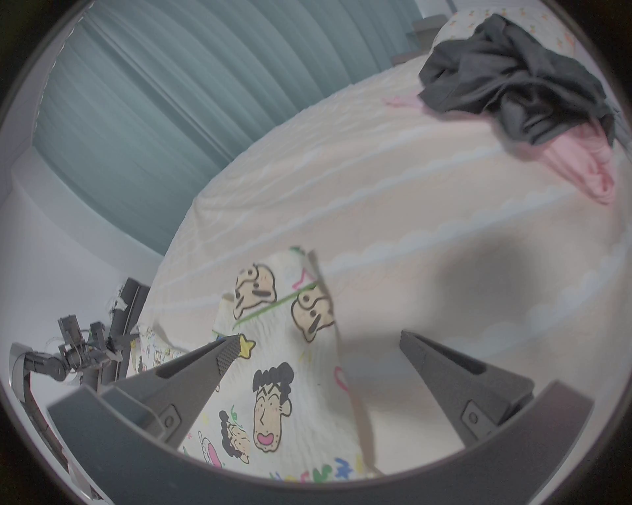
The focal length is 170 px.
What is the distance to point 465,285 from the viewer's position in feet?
0.268

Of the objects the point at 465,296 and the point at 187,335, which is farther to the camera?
the point at 187,335

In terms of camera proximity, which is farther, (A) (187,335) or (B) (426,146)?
(A) (187,335)

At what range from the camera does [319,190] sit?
0.699 ft

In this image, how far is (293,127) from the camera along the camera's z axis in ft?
1.741

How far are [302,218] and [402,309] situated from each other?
146mm

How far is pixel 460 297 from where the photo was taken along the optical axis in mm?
81

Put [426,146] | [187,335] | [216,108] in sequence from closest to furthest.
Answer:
1. [426,146]
2. [187,335]
3. [216,108]

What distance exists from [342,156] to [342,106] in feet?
1.085

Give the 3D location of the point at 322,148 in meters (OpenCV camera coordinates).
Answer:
(0.013, -0.188, 0.279)

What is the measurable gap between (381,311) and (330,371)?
0.050 m

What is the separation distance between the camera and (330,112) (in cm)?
41.7

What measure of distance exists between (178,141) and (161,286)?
3.654 feet

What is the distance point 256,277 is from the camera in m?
0.135

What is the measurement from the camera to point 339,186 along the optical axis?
0.639 feet

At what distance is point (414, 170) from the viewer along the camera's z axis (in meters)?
0.147

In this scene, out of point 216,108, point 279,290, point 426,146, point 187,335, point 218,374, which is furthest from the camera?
point 216,108

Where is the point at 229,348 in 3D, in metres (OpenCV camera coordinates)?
(-0.046, 0.052, 0.078)

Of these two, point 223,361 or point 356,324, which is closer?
point 223,361

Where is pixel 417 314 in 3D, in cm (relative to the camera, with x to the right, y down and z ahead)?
(6.2, 3.8, 9.0)

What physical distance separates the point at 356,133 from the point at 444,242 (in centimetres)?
24.3

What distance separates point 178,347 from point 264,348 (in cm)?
22.7

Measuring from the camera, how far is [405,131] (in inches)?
7.35
